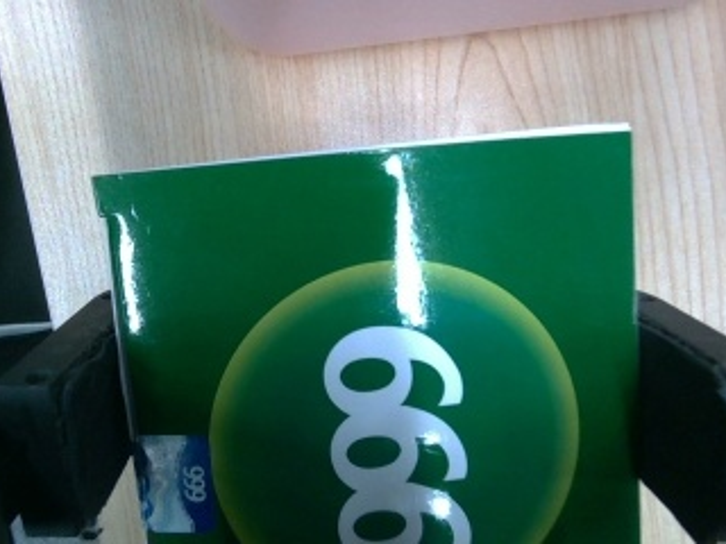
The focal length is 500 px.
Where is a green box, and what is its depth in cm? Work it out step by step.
Location: (375, 295)
Edges: (126, 355), (633, 333)
Size in pixels = sqrt((633 - 126)^2 + (355 - 333)^2) = 507 px
True size ≈ 7.2 cm
Depth = focal length * true size / size in pixels = 500 * 7.2 / 507 = 7.1 cm
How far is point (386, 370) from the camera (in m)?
0.069
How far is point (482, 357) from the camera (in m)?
0.068
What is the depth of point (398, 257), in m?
0.067
